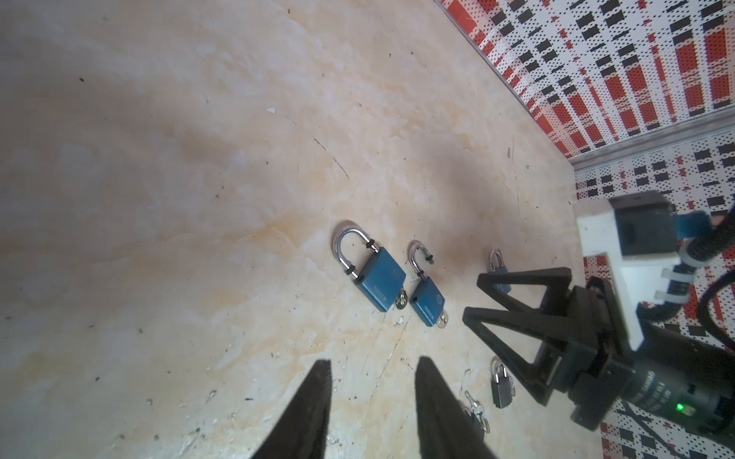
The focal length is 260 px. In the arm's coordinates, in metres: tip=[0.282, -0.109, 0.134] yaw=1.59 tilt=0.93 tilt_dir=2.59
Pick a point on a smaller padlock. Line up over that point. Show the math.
Smaller padlock: at (427, 304)
Where the gripper would land: (269, 341)
Error right in the image ≈ 0.156 m
Error up in the image ≈ 0.024 m
Image right, in the arm's axes = (cos(yaw), sin(yaw)) = (cos(1.59), sin(1.59)) = (-0.019, 1.000)
Image up, in the arm's axes = (-sin(yaw), cos(yaw)) = (-1.000, -0.019)
Move = error right × image right + error up × image up = 0.156 × (-0.019, 1.000) + 0.024 × (-1.000, -0.019) = (-0.027, 0.156) m
New position = tip + move = (0.282, -0.109) + (-0.027, 0.156) = (0.255, 0.047) m
Distance to move = √((-0.027)² + 0.156²) = 0.158 m
Lined up before moving (within 0.02 m)? 0.158 ≥ 0.02, so no
